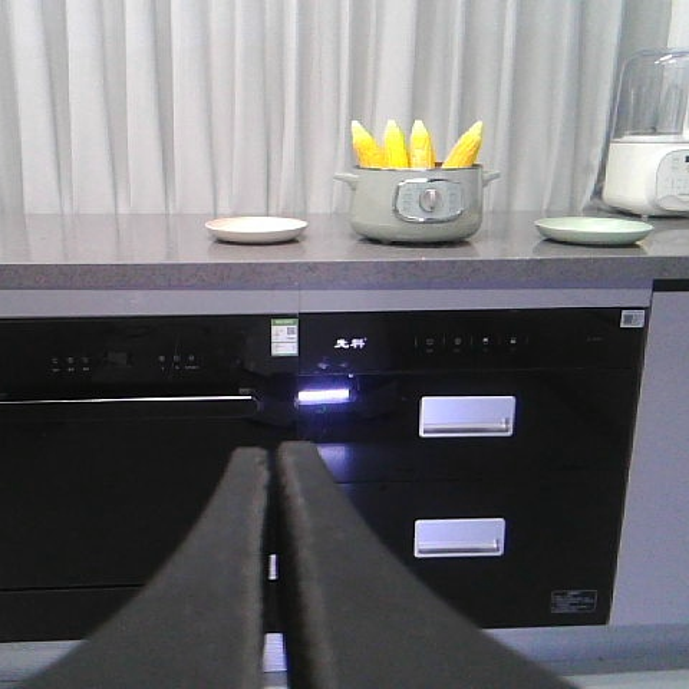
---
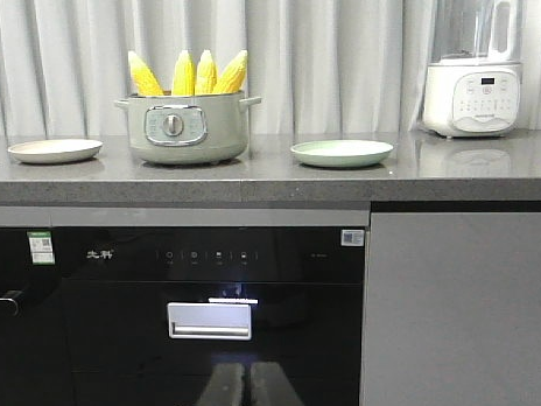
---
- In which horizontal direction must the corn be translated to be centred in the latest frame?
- right
